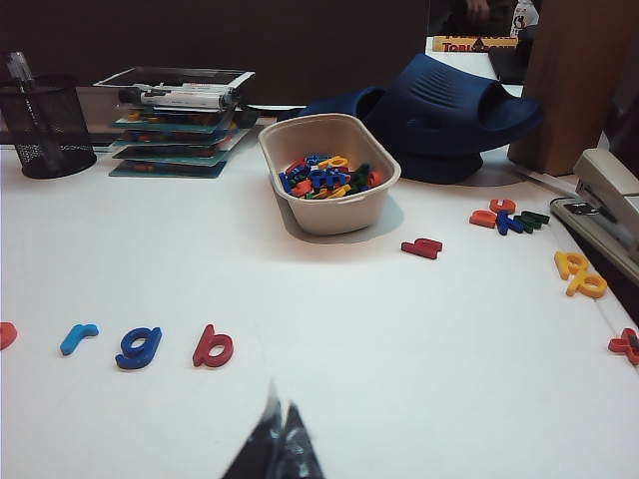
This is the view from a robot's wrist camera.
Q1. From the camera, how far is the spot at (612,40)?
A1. 0.447 meters

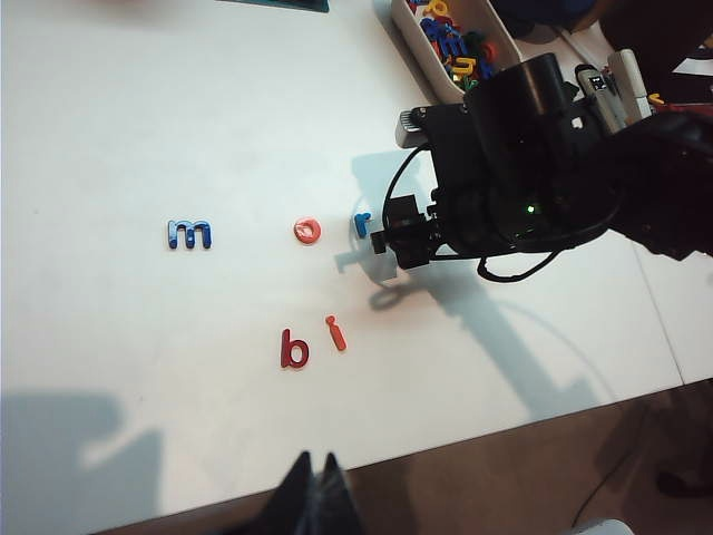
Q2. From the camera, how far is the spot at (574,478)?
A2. 1.383 meters

